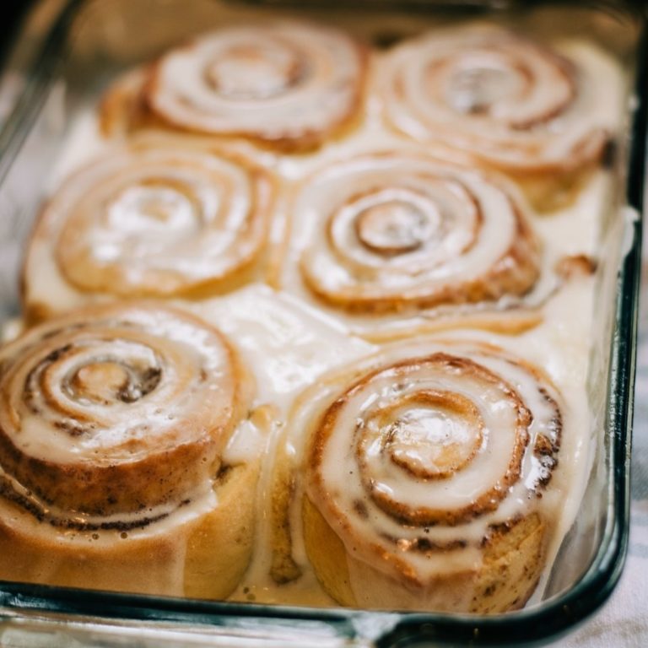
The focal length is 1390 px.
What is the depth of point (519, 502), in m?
0.42
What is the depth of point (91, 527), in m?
0.43
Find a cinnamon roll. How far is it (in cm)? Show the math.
Pixel: (432, 478)
Endpoints: (371, 607), (495, 347)
Span in pixels = sqrt((495 - 371)**2 + (607 - 347)**2) = 288 px
Physical span ~ 8.8 cm
Depth = focal length * physical span / span in pixels = 1390 * 8.8 / 288 = 42.5 cm
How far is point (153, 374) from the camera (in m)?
0.46
